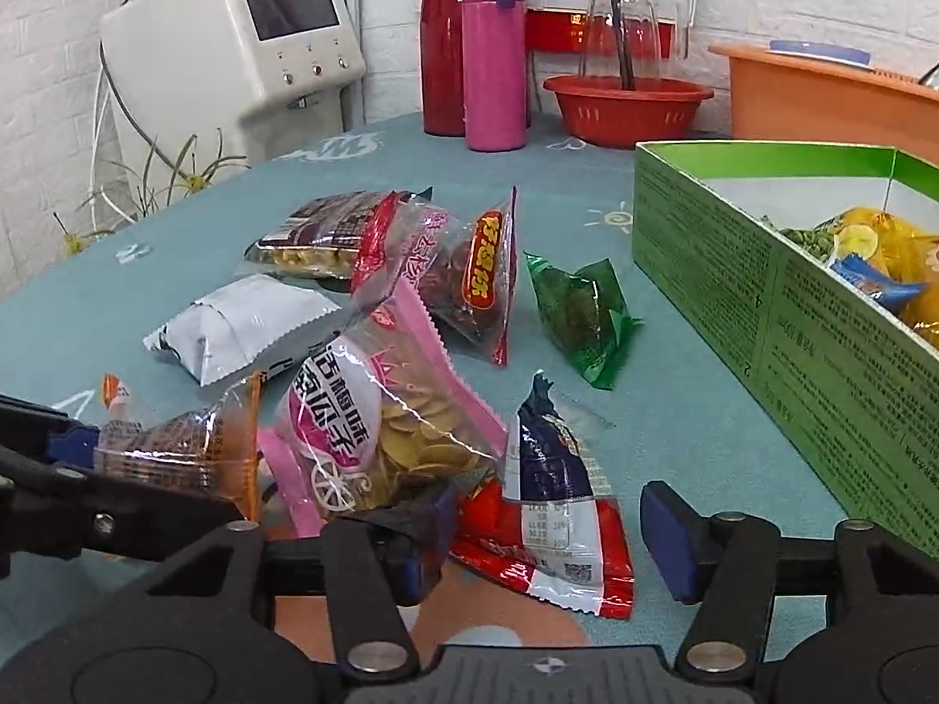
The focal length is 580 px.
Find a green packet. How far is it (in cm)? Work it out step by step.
Location: (587, 311)
Opposite edges: (546, 333), (622, 296)
Size in pixels = √((622 − 546)² + (333 − 296)²) = 85 px
Real size ≈ 3.6 cm
Depth = focal length × real size / size in pixels = 580 × 3.6 / 85 = 24.6 cm
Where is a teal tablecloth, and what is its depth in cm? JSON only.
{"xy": [672, 373], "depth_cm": 23.6}
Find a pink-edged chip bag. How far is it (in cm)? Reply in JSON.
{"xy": [386, 420], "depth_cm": 15.3}
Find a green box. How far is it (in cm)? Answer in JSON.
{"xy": [842, 373], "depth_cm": 16.2}
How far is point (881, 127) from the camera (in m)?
0.36
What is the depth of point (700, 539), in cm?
9.1
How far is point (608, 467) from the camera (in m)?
0.19
